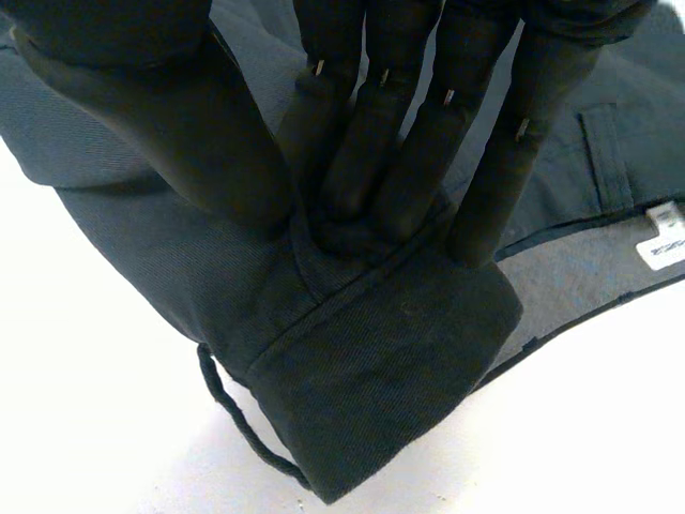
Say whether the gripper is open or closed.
It looks partly open, with the fingers extended and not closed into a fist.

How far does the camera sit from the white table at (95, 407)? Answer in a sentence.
I'd say 182 millimetres.

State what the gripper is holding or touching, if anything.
Its fingers appear to be touching the dark fabric garment.

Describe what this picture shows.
A black robotic hand with several fingers reaches over a dark fabric garment with a cord and a white label, lying on a white surface.

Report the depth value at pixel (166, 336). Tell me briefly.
197 millimetres from the camera.

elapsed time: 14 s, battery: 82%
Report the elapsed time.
The elapsed time is 14 s.

